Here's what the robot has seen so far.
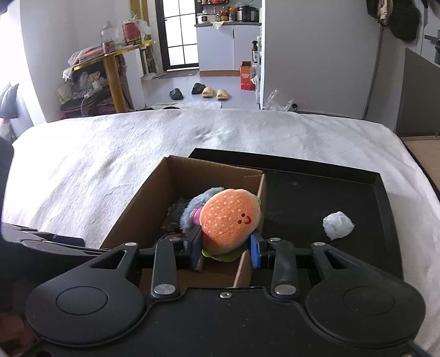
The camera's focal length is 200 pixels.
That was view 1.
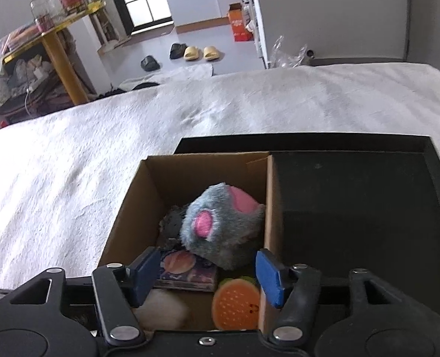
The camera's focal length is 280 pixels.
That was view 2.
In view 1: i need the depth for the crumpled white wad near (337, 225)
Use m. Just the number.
0.260
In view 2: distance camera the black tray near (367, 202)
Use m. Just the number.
0.307
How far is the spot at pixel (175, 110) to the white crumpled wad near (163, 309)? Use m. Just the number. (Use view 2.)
0.423
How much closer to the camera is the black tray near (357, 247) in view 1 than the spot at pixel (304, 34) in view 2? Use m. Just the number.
1.004
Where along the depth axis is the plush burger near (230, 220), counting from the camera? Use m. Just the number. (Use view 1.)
0.119
